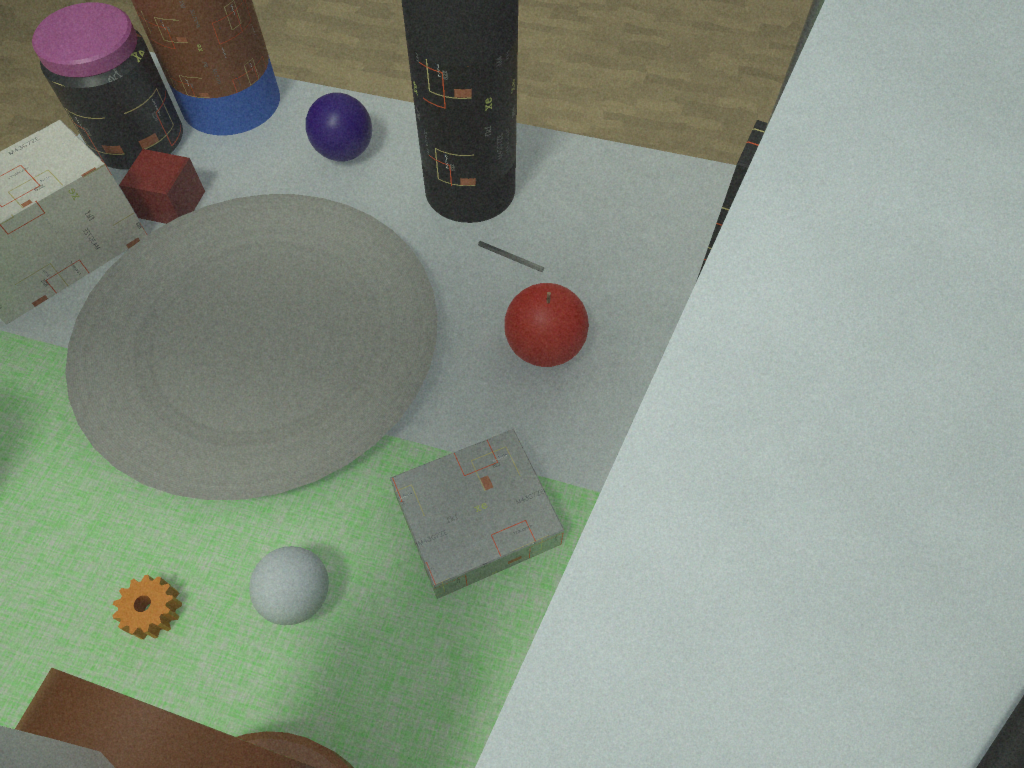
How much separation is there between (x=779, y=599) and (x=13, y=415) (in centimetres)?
55.8

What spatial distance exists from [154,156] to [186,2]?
0.117 meters

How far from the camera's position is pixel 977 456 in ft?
0.591

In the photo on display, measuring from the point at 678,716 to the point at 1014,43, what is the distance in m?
0.240

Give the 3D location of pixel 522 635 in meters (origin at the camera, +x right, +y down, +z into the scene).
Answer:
(0.006, 0.153, 0.476)

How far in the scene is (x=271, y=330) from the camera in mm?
580

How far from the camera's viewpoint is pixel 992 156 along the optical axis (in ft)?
0.749

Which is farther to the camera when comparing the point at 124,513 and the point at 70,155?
the point at 70,155

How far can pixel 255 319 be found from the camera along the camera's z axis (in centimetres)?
58.5

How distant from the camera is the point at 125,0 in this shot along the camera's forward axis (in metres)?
1.913

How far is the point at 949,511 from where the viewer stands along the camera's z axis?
0.569 ft

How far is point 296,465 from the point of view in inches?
20.31

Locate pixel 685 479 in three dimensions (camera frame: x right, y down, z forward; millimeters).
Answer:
(39, 22, 177)

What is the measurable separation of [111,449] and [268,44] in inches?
62.60

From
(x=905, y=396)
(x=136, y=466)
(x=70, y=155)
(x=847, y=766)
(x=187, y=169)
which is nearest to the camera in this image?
(x=847, y=766)

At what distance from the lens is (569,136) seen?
69.1cm

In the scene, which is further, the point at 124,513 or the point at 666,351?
the point at 124,513
